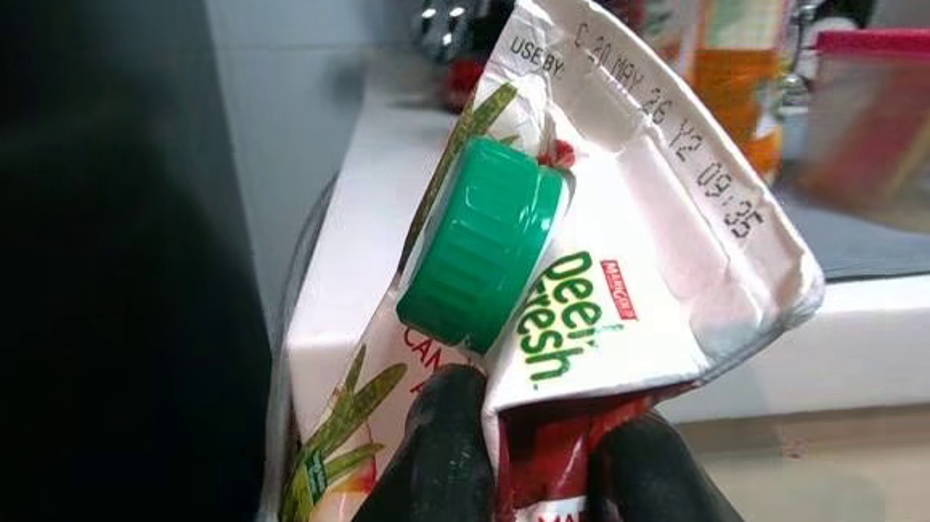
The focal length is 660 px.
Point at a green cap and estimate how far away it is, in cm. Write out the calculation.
Location: (500, 203)
Opposite edges: (438, 340), (523, 155)
Size in the image = √((523 − 438)² + (340 − 155)²) = 204 px
Actual size ≈ 2.8 cm
Depth = focal length × actual size / size in the image = 660 × 2.8 / 204 = 9.1 cm
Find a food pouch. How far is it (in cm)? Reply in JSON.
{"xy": [660, 267], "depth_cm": 8.2}
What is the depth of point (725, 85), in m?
0.23
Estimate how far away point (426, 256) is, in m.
0.09
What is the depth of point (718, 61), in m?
0.23
